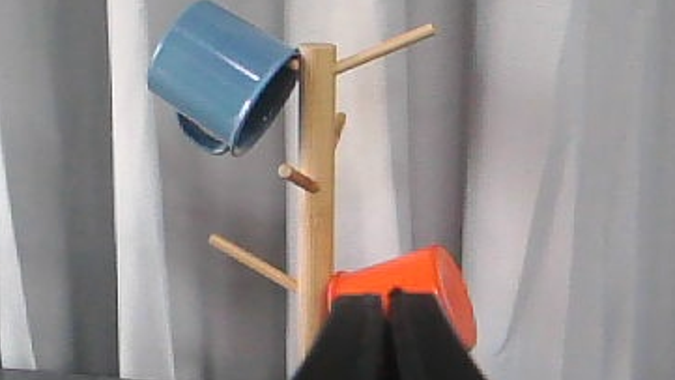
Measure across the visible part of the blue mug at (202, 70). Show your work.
Actual size ≈ 8.1 cm
Opposite edges: (160, 45), (275, 114)
Size in the image = √((275 − 160)² + (114 − 45)²) = 134 px
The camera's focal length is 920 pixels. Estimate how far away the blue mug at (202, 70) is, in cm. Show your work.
Depth = focal length × actual size / size in the image = 920 × 8.1 / 134 = 55.6 cm
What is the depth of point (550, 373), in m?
0.684
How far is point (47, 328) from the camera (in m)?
0.758
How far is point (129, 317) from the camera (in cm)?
73.5
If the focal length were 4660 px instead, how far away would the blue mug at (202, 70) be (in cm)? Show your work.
Depth = focal length × actual size / size in the image = 4660 × 8.1 / 134 = 281.7 cm
